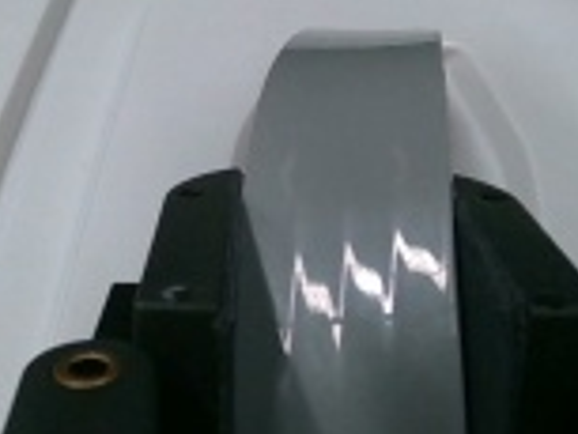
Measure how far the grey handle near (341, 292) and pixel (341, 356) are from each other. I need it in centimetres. ~0.7 centimeters
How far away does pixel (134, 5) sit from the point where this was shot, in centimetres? ~18.8 centimeters
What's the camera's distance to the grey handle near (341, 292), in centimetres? ~8.8 centimeters
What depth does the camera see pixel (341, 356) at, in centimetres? ~8.5 centimeters
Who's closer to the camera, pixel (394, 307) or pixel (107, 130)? Pixel (394, 307)
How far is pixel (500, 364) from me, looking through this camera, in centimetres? ~7.8 centimeters
